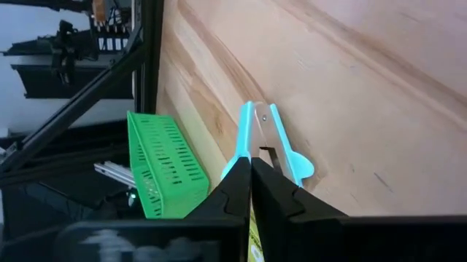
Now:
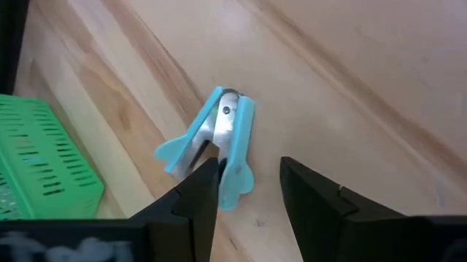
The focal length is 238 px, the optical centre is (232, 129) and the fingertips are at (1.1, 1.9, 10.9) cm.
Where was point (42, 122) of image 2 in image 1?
[169, 132]
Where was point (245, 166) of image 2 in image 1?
[296, 154]
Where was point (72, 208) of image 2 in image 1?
[187, 196]
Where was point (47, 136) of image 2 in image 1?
[172, 142]
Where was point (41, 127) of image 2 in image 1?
[169, 136]
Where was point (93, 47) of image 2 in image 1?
[195, 71]
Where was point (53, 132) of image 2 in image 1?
[176, 139]
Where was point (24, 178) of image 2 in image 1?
[157, 172]
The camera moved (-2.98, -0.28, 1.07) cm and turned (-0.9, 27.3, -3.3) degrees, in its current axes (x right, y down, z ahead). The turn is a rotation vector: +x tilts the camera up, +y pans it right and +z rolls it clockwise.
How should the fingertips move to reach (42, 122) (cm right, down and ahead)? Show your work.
Match in image 1: (169, 132)
Lens distortion: small, but the shift is too small to rely on once the turn is undone
Depth by eye ≈ 21.7 cm
Right of the camera ≈ -17.6 cm
Down from the camera ≈ -0.7 cm
From the fingertips = (right, down, depth) − fingertips = (-17.6, -0.7, 21.7) − (1.1, 1.9, 10.9) = (-18.7, -2.6, 10.8) cm
Between the fingers? no
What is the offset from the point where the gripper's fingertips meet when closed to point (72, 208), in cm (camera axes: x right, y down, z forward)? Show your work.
Match in image 1: (187, 196)
Lens distortion: small, but the shift is too small to rely on once the turn is undone
Depth by eye ≈ 18.0 cm
Right of the camera ≈ -12.3 cm
Down from the camera ≈ 6.1 cm
From the fingertips = (right, down, depth) − fingertips = (-12.3, 6.1, 18.0) − (1.1, 1.9, 10.9) = (-13.4, 4.2, 7.1) cm
Between the fingers? no
